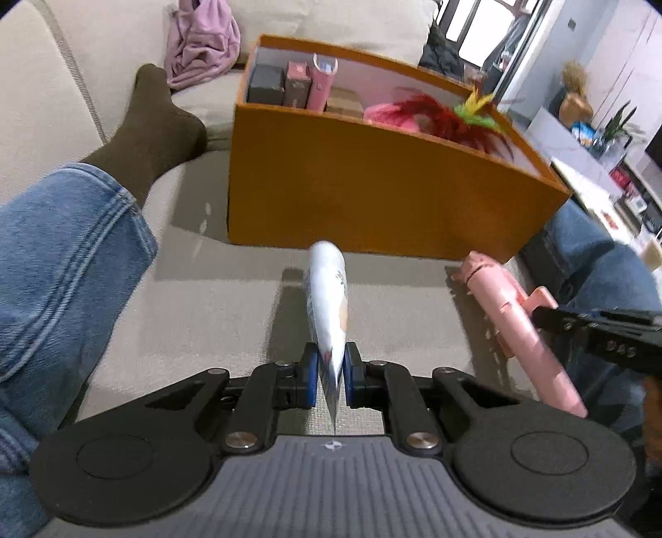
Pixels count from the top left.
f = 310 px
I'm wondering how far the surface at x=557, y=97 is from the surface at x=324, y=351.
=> 308.7 centimetres
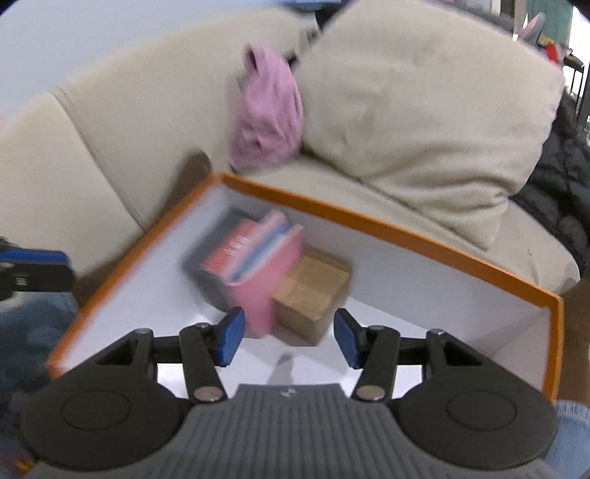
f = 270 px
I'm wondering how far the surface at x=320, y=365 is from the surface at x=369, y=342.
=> 14.1 centimetres
